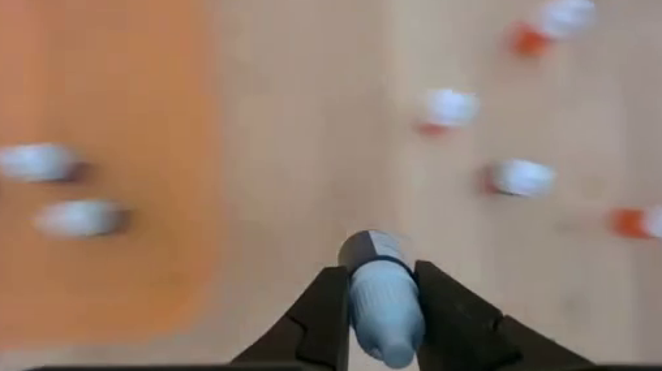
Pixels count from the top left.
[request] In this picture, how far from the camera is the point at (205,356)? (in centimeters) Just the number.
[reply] 22.7
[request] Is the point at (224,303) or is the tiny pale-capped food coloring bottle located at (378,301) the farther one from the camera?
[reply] point at (224,303)
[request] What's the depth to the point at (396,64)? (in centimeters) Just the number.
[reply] 24.2
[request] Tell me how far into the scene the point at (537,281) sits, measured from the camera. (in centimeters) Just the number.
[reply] 23.9
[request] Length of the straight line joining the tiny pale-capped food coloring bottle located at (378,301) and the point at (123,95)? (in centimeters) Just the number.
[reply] 20.8
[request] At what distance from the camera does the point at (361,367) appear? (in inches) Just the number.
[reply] 9.1
